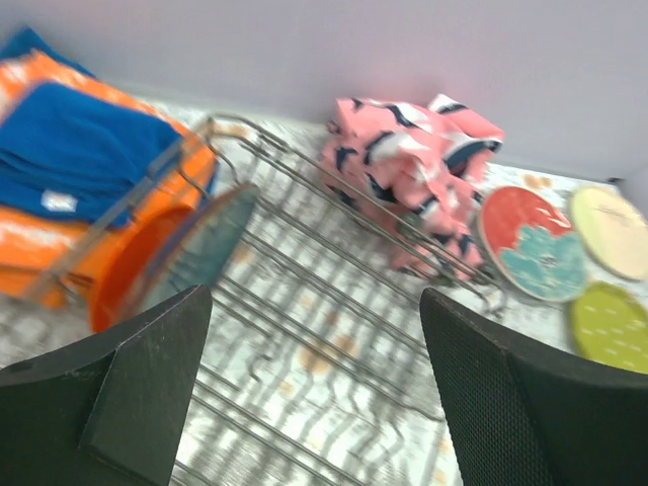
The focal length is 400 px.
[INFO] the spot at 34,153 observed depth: 15 inches
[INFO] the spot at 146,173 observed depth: 17 inches
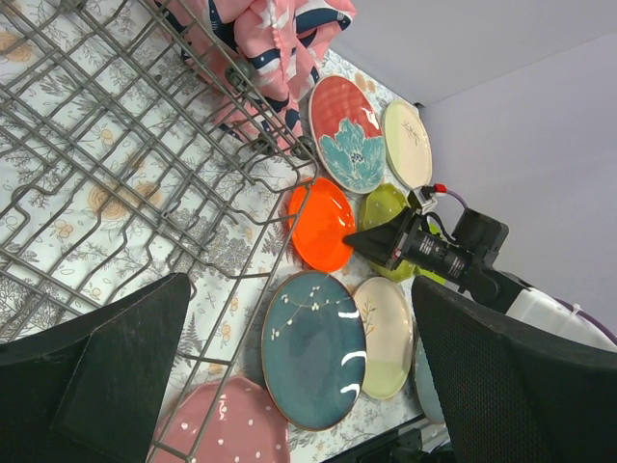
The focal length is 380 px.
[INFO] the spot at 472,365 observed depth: 4 inches
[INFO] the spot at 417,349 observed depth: 29 inches
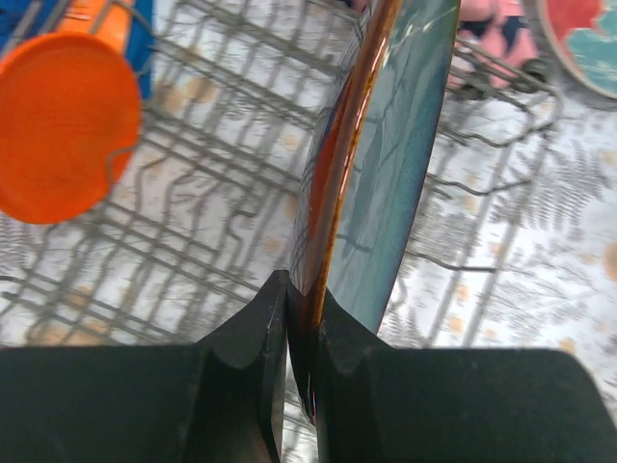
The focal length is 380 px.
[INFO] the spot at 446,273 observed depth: 16 inches
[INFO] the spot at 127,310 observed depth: 14 inches
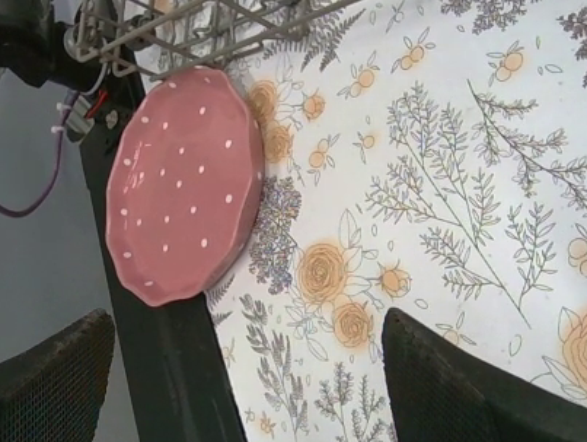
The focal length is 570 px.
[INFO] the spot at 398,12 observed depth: 15 inches
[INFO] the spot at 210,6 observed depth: 20 inches
